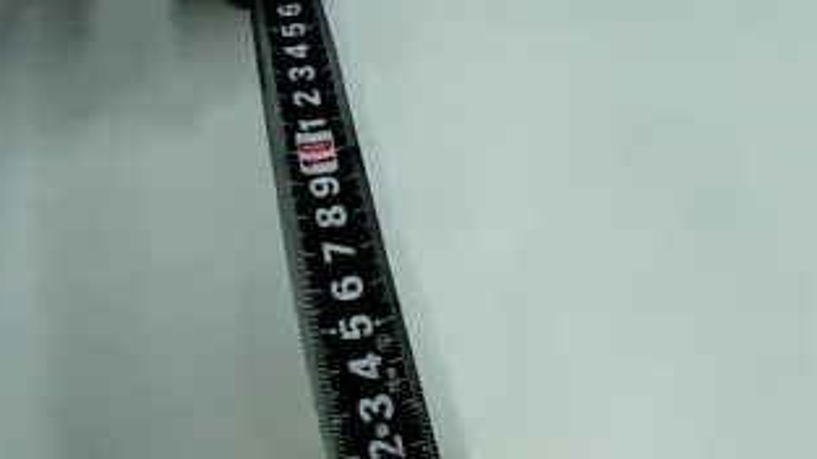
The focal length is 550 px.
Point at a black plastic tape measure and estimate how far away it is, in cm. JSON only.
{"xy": [377, 421], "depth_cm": 11.3}
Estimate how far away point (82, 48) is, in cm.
18.6
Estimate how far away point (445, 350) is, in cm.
13.8
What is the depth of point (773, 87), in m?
0.163
